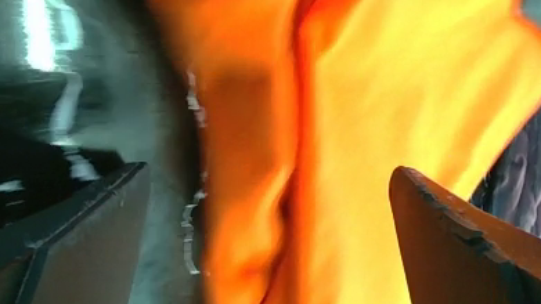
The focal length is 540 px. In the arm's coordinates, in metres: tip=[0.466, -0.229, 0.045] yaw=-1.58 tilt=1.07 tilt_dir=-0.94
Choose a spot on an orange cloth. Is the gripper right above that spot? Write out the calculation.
Orange cloth: at (349, 35)
Going straight down, the gripper lands at: (215, 164)
Error right in the picture ≈ 0.032 m
Error up in the picture ≈ 0.036 m
Picture right, in the arm's axes = (cos(yaw), sin(yaw)) = (cos(-1.58), sin(-1.58)) = (-0.009, -1.000)
Picture up, in the arm's axes = (-sin(yaw), cos(yaw)) = (1.000, -0.009)
Move = error right × picture right + error up × picture up = 0.032 × (-0.009, -1.000) + 0.036 × (1.000, -0.009) = (0.036, -0.032) m
Goal = tip + move = (0.466, -0.229) + (0.036, -0.032) = (0.502, -0.261) m
Distance to move = √(0.036² + (-0.032)²) = 0.048 m
Lined up (within 0.02 m)? 0.048 ≥ 0.02, so no
